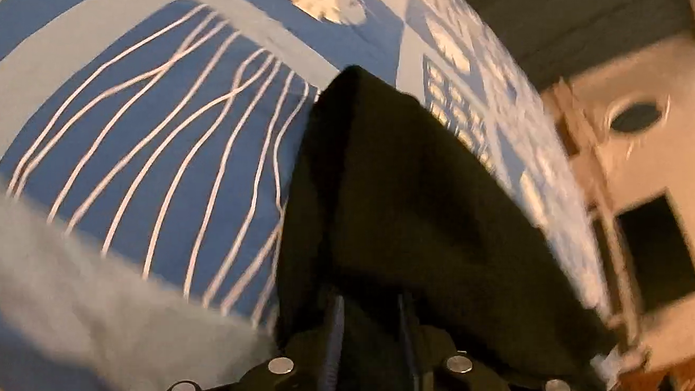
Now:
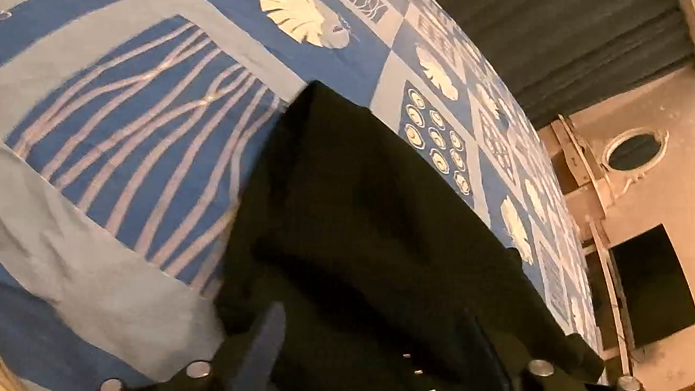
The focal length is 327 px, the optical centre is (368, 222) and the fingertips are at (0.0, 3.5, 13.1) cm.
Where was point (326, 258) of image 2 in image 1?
[387, 267]
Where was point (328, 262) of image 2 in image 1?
[389, 271]
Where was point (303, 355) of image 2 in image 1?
[371, 371]
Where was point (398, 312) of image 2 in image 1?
[455, 312]
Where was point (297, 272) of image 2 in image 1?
[355, 289]
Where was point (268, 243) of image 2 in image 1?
[324, 257]
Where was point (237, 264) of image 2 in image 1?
[290, 287]
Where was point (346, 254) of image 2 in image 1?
[405, 259]
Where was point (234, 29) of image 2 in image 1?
[250, 9]
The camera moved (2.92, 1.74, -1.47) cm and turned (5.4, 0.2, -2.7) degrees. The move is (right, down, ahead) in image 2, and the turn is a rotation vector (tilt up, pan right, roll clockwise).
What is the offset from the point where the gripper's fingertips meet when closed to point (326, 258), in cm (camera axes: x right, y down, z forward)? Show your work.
Match in image 1: (387, 267)
Lens distortion: small
With the camera's turn undone = (387, 267) rotated by (-5.4, -0.2, 2.7) degrees = (383, 300)
Disparity in x = 383 − 326 = 57 px
Pixels from centre = 383 − 368 = 15 px
Depth = (focal length × move right − pixels from centre × move ahead) ÷ disparity = (327 × 2.92 − 15 × (-1.47)) ÷ 57 = (954.84 − (-22.05)) ÷ 57 = 976.89 ÷ 57 = 17.1 cm
Right of the camera = (x − centre x) × depth ÷ focal length = (326 − 368) × 17.1 ÷ 327 = -2.2 cm
Down from the camera = (y − centre y) × depth ÷ focal length = (258 − 222) × 17.1 ÷ 327 = 1.9 cm
Offset = (right, down, depth) − fingertips = (-2.2, 1.9, 17.1) − (0.0, 3.5, 13.1) = (-2.2, -1.6, 4.0) cm
Between the fingers? no
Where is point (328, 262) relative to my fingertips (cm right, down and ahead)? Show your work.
Match in image 1: (389, 271)
Lens distortion: small
With the camera's turn undone = (389, 271) rotated by (-5.4, -0.2, 2.7) degrees = (385, 304)
Disparity in x = 385 − 328 = 57 px
Pixels from centre = 385 − 368 = 17 px
Depth = (focal length × move right − pixels from centre × move ahead) ÷ disparity = (327 × 2.92 − 17 × (-1.47)) ÷ 57 = (954.84 − (-24.99)) ÷ 57 = 979.83 ÷ 57 = 17.2 cm
Right of the camera = (x − centre x) × depth ÷ focal length = (328 − 368) × 17.2 ÷ 327 = -2.1 cm
Down from the camera = (y − centre y) × depth ÷ focal length = (262 − 222) × 17.2 ÷ 327 = 2.1 cm
Offset = (right, down, depth) − fingertips = (-2.1, 2.1, 17.2) − (0.0, 3.5, 13.1) = (-2.1, -1.4, 4.1) cm
Between the fingers? no
